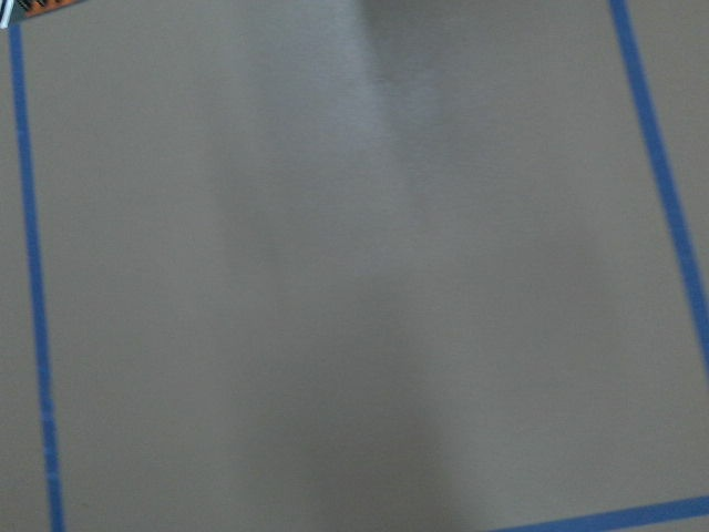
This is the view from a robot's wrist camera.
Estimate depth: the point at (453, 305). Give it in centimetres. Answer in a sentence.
In camera coordinates, the point at (453, 305) has a depth of 30.5cm.

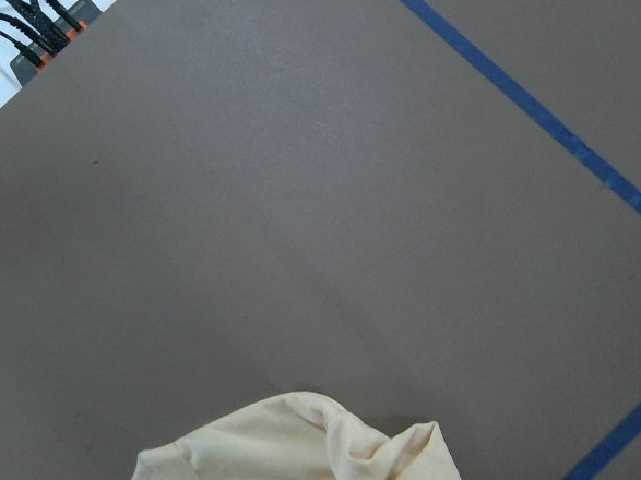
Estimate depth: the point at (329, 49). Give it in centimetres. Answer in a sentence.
In camera coordinates, the point at (329, 49) has a depth of 32.0cm.

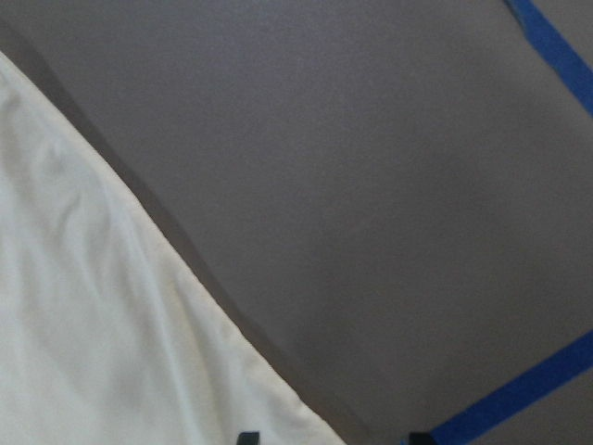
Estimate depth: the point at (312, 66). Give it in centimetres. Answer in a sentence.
In camera coordinates, the point at (312, 66) has a depth of 17.3cm.

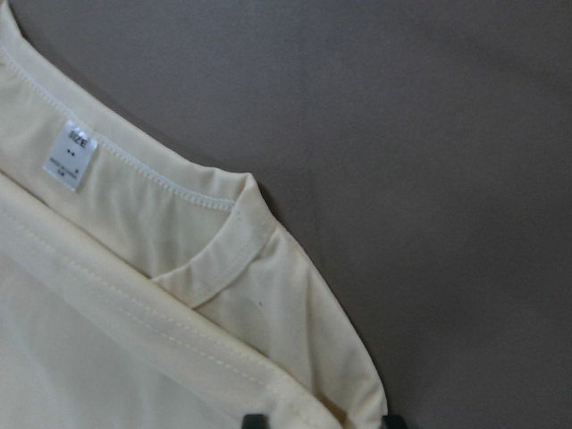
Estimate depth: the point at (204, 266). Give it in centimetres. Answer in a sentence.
In camera coordinates, the point at (204, 266) has a depth of 17.2cm.

